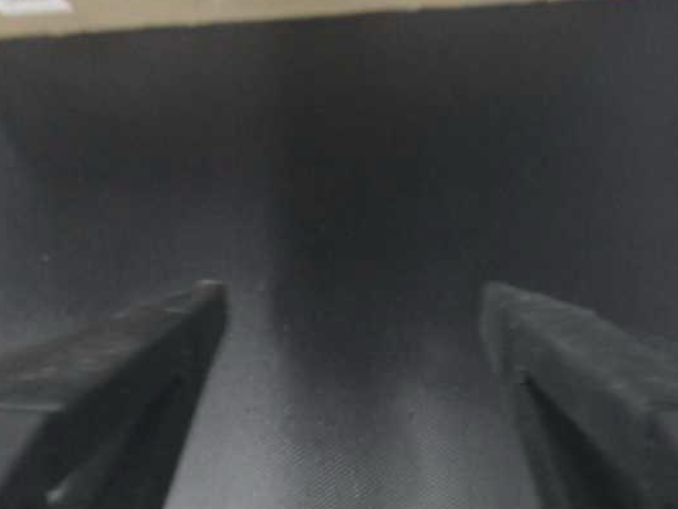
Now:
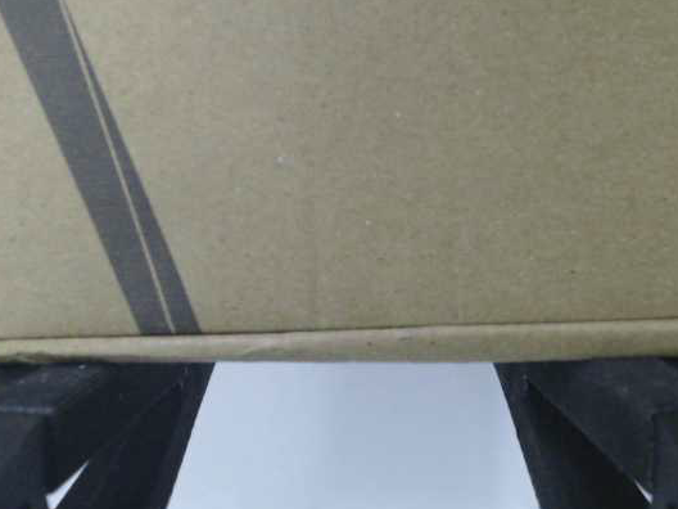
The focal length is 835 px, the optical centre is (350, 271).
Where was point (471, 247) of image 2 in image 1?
out of view
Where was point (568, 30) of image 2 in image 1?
out of view
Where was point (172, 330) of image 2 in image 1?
out of view
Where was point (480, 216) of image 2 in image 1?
out of view
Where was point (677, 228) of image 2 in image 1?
out of view
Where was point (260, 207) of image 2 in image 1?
out of view
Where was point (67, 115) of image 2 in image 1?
out of view
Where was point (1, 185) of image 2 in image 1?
out of view
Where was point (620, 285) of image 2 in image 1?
out of view
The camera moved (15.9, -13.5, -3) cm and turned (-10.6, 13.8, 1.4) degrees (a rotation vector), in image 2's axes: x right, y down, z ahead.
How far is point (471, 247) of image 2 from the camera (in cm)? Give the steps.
Same point in image 1: out of view, so can't triangulate
Depth ≈ 10.4 cm
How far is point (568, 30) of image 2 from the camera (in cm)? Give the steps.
Same point in image 1: out of view, so can't triangulate
Depth ≈ 9.1 cm
